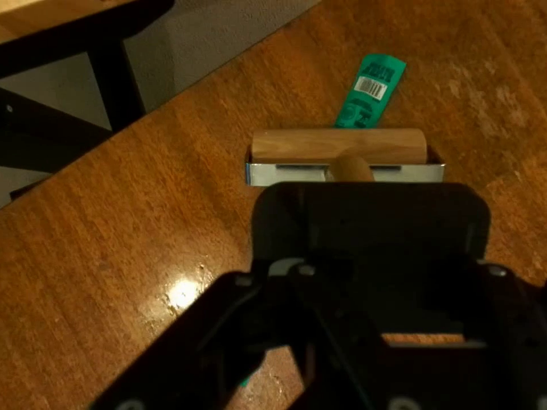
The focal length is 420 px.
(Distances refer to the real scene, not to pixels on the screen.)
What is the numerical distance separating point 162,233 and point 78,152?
39.0 cm

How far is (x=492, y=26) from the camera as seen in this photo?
303mm

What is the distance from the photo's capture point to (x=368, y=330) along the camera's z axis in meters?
0.091

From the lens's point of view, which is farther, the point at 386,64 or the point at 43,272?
the point at 43,272

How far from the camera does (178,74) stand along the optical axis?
3.503 ft

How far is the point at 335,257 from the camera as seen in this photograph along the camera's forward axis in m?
0.139

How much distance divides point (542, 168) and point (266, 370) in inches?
10.06

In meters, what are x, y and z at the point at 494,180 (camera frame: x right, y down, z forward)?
(0.165, -0.019, 0.303)

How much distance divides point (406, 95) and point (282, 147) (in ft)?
0.410

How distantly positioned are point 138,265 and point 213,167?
9.3 centimetres

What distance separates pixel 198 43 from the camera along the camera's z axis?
106.7cm

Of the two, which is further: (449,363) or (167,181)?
(167,181)

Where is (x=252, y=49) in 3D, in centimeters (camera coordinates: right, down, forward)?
(-1.6, -11.7, 31.8)

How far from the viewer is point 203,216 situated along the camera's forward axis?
0.319m

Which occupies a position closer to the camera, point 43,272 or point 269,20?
point 43,272

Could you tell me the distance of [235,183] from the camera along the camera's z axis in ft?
1.042

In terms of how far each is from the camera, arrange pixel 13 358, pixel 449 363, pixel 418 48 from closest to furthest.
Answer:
1. pixel 449 363
2. pixel 418 48
3. pixel 13 358

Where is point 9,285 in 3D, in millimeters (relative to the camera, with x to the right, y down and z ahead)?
(-199, 61, 329)

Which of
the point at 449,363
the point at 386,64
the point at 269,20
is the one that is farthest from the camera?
the point at 269,20

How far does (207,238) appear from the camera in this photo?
31.9cm

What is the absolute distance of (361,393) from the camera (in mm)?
71

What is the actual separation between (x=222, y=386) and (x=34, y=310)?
11.23 inches

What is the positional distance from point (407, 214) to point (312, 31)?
0.221m
